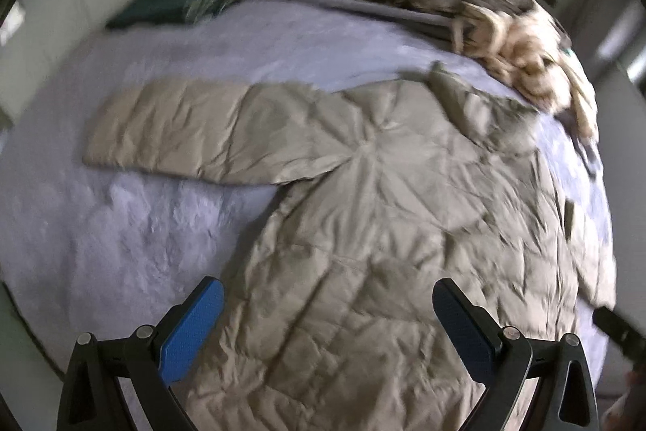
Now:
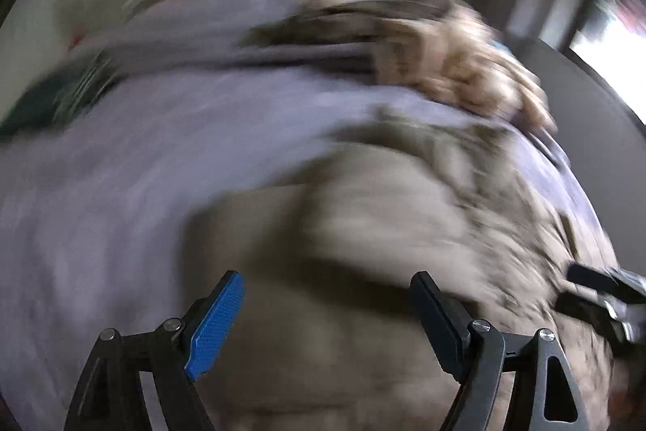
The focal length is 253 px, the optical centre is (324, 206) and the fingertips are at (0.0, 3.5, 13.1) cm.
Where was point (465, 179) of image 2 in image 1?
[486, 130]
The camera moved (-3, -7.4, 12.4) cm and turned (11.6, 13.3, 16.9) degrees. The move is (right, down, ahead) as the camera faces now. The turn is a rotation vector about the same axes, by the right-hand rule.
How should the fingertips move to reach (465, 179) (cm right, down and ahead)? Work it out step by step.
Same point in image 1: (486, 130)
Lens distortion: too large to triangulate
Depth: about 27.9 cm
Right of the camera: about 17.6 cm
Down from the camera: about -3.4 cm
Offset = (right, down, depth) - fingertips = (17.6, -3.4, 27.9) - (0.0, 3.5, 13.1) = (17.6, -6.9, 14.8) cm
Would closing now pinch that exact spot? no
